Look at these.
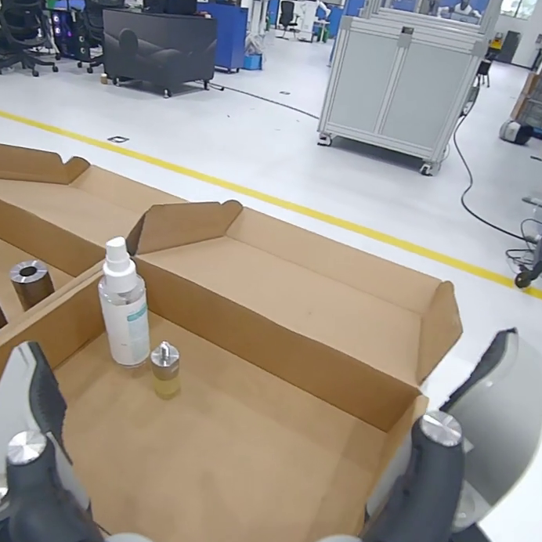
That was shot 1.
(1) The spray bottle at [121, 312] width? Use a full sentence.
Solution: From the image, the width of the spray bottle at [121, 312] is estimated at 0.04 meters.
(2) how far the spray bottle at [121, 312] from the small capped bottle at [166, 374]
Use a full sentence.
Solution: The straight-line distance between the spray bottle at [121, 312] and the small capped bottle at [166, 374] is 0.07 meters.
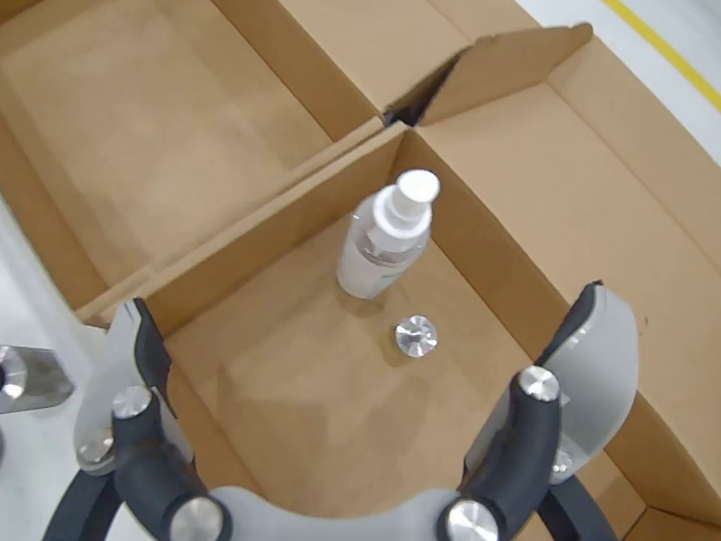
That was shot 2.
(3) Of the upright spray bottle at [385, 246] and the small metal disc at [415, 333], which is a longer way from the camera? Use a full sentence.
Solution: Between the upright spray bottle at [385, 246] and the small metal disc at [415, 333], the more distant from the lens is the small metal disc.
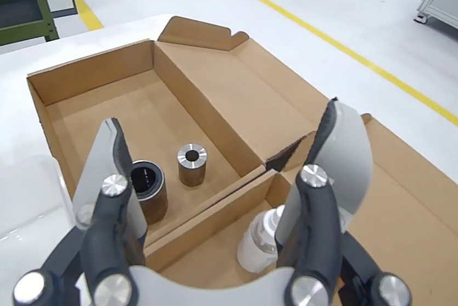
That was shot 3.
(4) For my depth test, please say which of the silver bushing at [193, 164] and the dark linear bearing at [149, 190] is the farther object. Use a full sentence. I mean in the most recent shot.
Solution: Of the two, the silver bushing at [193, 164] and the dark linear bearing at [149, 190], the farther is the silver bushing.
